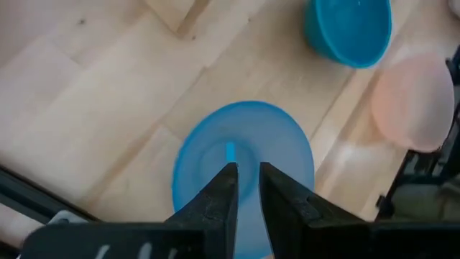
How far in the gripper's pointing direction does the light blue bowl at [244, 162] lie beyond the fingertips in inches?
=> 7.3
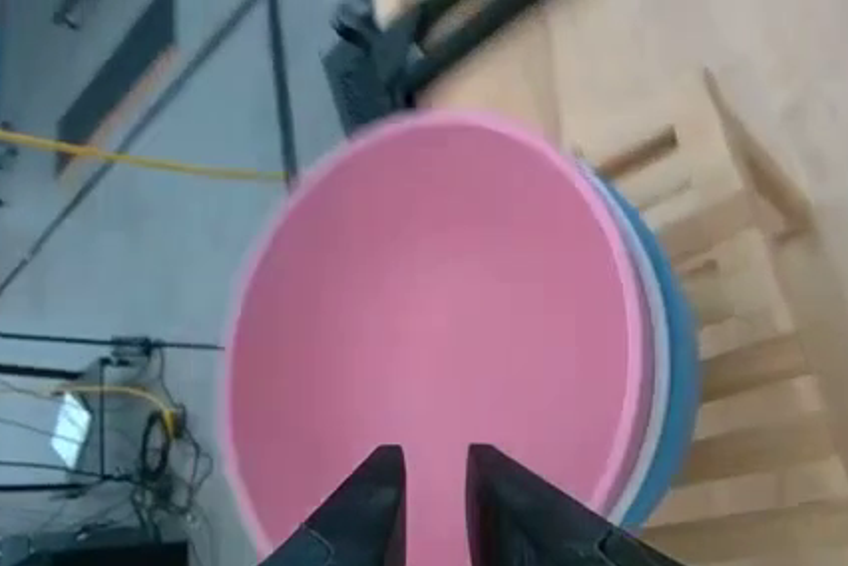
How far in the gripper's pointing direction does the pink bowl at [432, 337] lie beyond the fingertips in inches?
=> 5.2
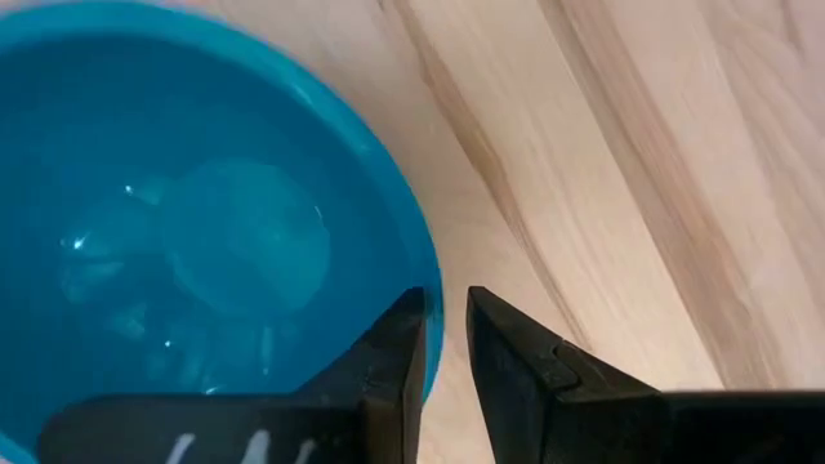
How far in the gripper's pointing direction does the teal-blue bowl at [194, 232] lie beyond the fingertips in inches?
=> 2.4
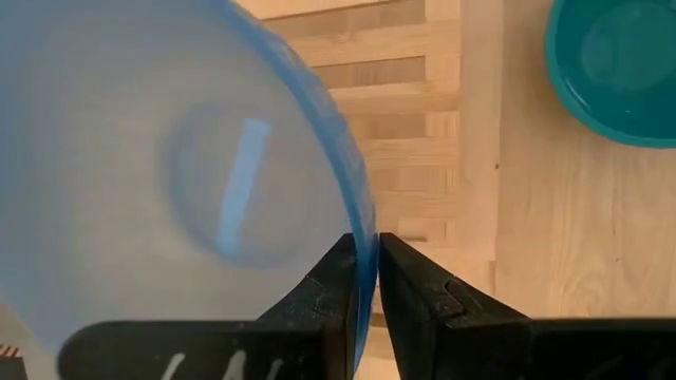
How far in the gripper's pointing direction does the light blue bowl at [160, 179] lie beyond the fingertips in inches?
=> 2.4
